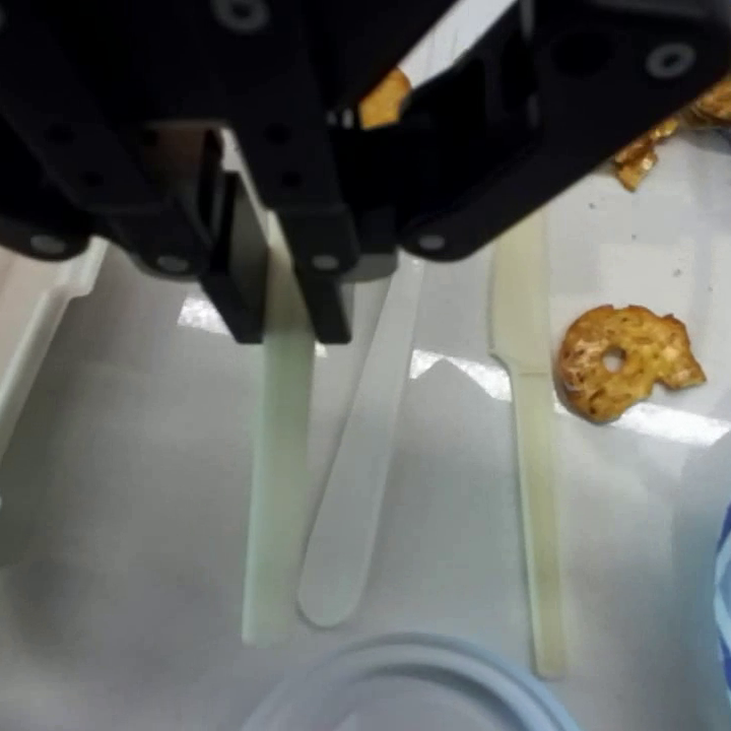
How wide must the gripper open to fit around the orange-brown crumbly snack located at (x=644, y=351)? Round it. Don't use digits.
Three centimetres
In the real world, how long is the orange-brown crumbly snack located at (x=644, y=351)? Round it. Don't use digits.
Four centimetres
